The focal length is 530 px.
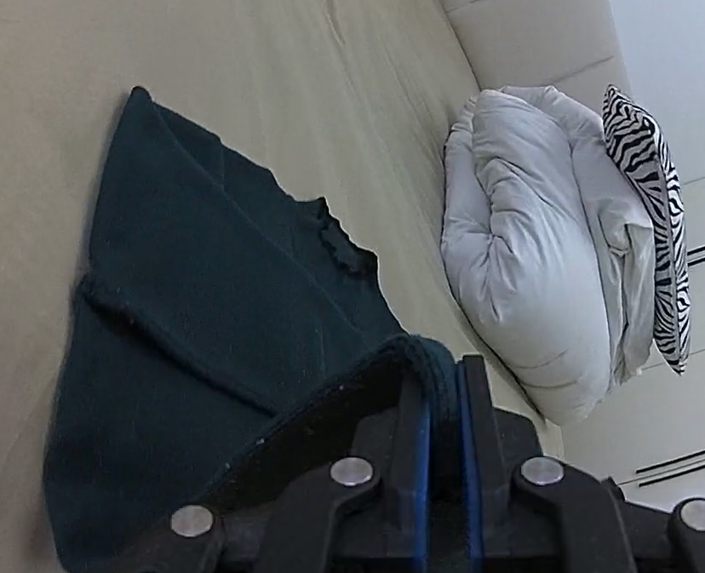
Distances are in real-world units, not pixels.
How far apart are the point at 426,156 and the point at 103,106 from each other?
0.761m

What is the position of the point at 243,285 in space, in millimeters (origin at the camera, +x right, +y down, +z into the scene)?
(-77, 0, 365)

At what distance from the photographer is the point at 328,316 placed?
1.505 ft

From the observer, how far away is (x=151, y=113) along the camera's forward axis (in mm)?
307

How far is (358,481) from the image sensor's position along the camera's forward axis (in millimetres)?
81

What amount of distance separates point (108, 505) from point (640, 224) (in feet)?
2.811

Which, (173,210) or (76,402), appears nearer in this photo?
(76,402)

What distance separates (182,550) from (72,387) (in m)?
0.188

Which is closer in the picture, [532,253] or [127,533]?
[127,533]

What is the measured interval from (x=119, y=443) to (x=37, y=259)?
97mm

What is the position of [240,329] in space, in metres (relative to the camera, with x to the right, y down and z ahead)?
(-0.076, 0.030, 0.348)

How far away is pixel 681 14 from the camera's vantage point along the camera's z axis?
5.351 ft

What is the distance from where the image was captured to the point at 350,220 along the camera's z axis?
565 mm

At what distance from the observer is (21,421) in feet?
0.627

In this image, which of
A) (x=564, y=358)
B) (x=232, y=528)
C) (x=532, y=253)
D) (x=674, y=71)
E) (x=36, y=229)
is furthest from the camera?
(x=674, y=71)

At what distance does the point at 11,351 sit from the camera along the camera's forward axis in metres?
0.196

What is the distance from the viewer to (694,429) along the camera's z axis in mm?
1823

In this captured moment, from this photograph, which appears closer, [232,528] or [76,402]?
[232,528]

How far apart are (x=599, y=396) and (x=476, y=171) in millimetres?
580

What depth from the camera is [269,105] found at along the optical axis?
0.464m

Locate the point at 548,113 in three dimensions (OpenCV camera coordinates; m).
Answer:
(0.413, -0.367, 1.014)

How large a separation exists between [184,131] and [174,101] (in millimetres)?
30

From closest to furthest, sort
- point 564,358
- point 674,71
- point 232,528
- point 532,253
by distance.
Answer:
1. point 232,528
2. point 532,253
3. point 564,358
4. point 674,71
